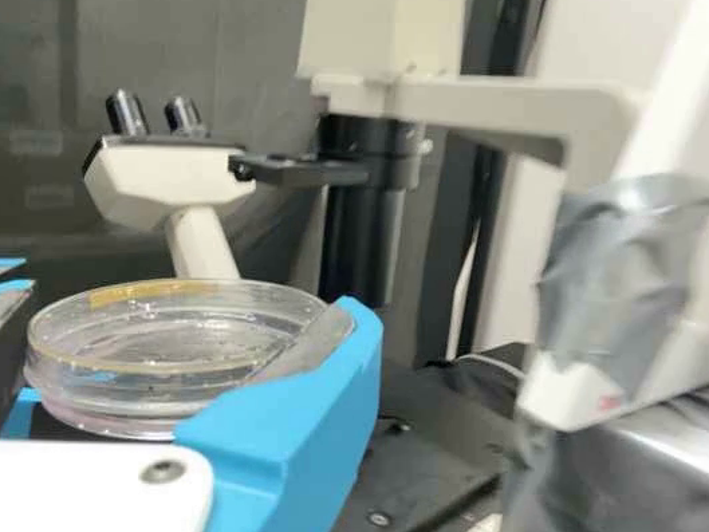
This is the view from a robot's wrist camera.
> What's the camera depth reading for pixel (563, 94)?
about 241 millimeters
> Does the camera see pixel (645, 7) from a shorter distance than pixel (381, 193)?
no
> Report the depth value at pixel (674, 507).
about 203 millimeters
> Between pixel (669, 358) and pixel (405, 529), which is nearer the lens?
pixel (669, 358)
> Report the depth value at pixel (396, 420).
about 387 millimeters
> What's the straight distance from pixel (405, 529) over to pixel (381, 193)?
about 172 millimeters
